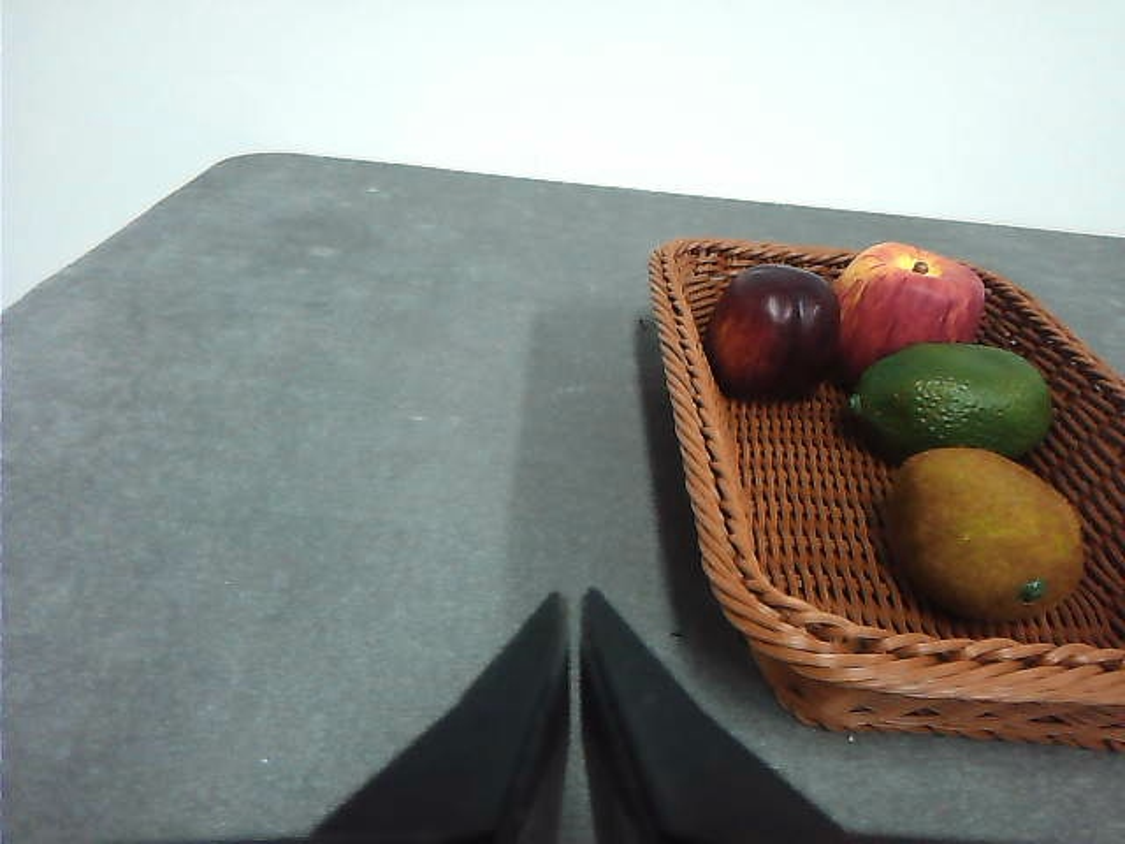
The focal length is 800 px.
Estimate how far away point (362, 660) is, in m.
0.252
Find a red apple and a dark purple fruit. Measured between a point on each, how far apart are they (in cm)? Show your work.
Red apple: at (904, 294), depth ≈ 36.8 cm
Dark purple fruit: at (770, 338), depth ≈ 36.7 cm
Difference in the image plane ≈ 6.4 cm
Depth difference = 36.8 - 36.7 = 0.1 cm
Straight-line distance = sqrt(difference in the image plane^2 + depth difference^2) = sqrt(6.4^2 + 0.1^2) = 6.4 cm
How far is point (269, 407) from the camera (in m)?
0.365
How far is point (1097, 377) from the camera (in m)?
0.340
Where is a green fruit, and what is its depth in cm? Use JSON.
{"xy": [932, 394], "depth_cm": 32.9}
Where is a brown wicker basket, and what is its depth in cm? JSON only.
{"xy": [853, 651], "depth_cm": 19.8}
